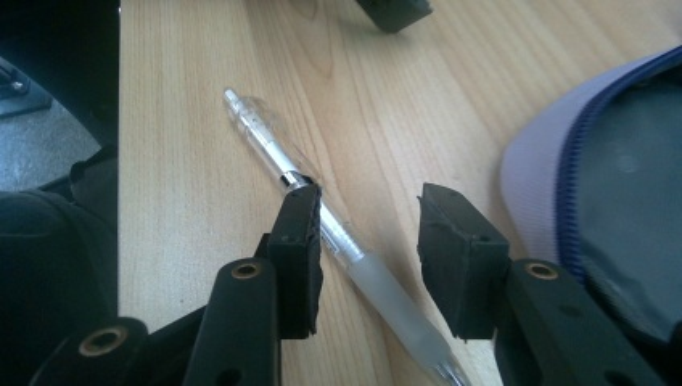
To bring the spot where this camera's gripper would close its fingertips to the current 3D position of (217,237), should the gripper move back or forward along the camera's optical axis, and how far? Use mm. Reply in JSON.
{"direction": "forward", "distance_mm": 21}

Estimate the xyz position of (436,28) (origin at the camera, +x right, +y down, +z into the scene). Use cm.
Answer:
(4.7, -8.1, 17.0)

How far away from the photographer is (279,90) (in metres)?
0.161

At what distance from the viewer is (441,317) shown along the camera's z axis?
116 millimetres

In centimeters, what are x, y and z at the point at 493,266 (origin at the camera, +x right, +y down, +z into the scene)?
(3.1, 1.5, 7.1)

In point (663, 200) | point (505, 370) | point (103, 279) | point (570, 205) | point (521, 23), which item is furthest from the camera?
point (103, 279)

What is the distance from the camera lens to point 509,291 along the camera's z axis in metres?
0.068

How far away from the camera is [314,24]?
17.7 centimetres

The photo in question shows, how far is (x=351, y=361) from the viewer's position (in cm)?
11.3

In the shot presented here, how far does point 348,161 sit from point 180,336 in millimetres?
94

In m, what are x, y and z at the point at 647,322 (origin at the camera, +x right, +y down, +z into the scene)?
(0.091, 0.038, 0.102)

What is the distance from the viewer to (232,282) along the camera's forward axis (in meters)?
0.066

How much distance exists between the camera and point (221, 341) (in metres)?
0.053

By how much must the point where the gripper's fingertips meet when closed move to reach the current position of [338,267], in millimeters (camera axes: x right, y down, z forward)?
(-9, 20, 13)

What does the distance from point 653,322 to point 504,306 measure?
69 millimetres

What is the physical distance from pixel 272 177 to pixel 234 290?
0.271 feet

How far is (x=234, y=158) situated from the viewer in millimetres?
148

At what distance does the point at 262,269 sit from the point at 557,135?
0.091 m

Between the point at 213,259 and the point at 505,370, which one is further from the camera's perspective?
the point at 213,259

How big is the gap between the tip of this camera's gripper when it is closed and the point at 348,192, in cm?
2.6

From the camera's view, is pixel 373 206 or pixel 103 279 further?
pixel 103 279

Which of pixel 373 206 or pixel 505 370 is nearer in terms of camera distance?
pixel 505 370

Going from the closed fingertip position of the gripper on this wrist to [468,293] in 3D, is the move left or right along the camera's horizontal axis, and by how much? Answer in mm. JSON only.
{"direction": "right", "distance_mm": 18}

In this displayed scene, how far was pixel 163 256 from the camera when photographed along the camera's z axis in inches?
5.20

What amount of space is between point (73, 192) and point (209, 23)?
193 mm

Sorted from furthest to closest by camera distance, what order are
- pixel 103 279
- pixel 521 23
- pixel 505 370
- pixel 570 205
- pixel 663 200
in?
1. pixel 103 279
2. pixel 521 23
3. pixel 663 200
4. pixel 570 205
5. pixel 505 370

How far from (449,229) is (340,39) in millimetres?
128
